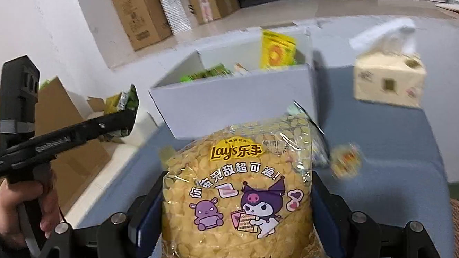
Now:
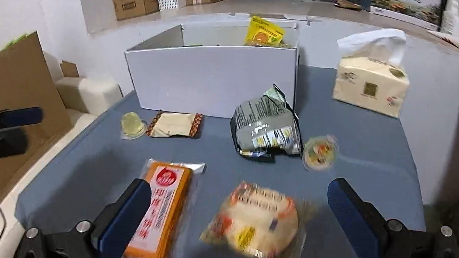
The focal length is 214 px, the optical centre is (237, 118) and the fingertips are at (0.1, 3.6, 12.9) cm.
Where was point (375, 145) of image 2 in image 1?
[399, 142]
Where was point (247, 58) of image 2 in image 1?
[264, 84]
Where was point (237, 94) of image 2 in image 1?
[260, 113]
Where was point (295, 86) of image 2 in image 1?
[314, 98]
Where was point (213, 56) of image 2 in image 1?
[233, 87]
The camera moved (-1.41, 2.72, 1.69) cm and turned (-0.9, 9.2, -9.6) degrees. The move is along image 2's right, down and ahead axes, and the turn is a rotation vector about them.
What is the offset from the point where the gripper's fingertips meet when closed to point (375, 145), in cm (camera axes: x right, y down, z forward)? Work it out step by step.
Same point in image 1: (399, 142)
Lens distortion: too large to triangulate
Depth ≈ 26.1 cm
Right of the camera ≈ 19.9 cm
Down from the camera ≈ 3.8 cm
From the fingertips = (right, down, depth) − fingertips = (19.9, 3.8, 26.1) − (0.1, 3.6, 12.9) = (19.8, 0.2, 13.2) cm
Between the fingers? no
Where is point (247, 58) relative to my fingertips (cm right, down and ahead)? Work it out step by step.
Same point in image 1: (264, 84)
Lens distortion: too large to triangulate
Depth ≈ 27.0 cm
Right of the camera ≈ 1.2 cm
Down from the camera ≈ -7.9 cm
From the fingertips = (right, down, depth) − fingertips = (1.2, -7.9, 27.0) − (0.1, 3.6, 12.9) = (1.1, -11.5, 14.1) cm
Between the fingers? no
